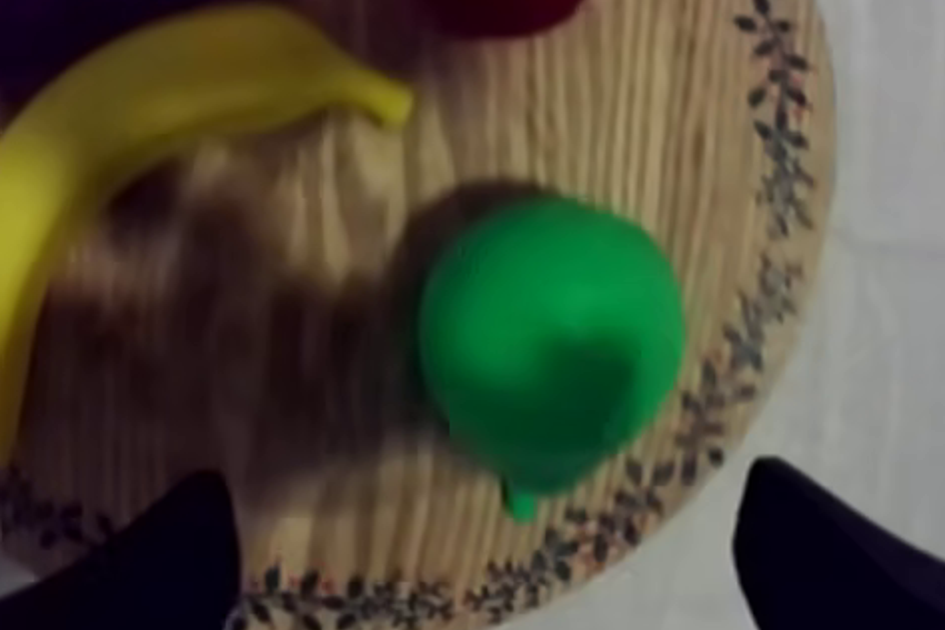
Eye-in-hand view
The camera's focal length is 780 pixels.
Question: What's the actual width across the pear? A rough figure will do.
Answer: 69mm

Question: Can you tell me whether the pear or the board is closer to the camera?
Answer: the pear

